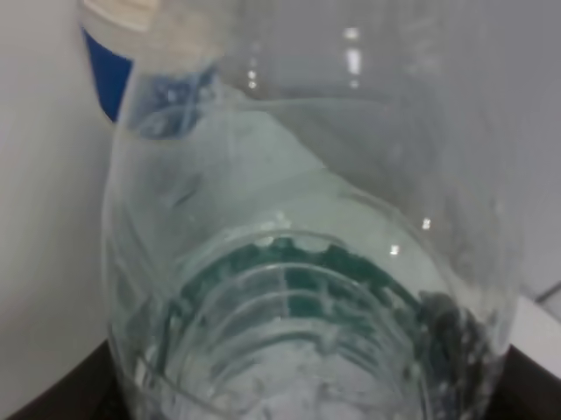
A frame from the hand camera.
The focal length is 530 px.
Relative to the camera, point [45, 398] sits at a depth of 8cm.
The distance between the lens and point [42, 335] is 24cm.
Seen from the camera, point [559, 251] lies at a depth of 29cm.
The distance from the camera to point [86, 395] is 8cm.
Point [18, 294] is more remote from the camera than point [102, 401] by 17cm.
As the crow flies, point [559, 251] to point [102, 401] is 28cm.
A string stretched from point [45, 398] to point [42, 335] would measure 18cm.
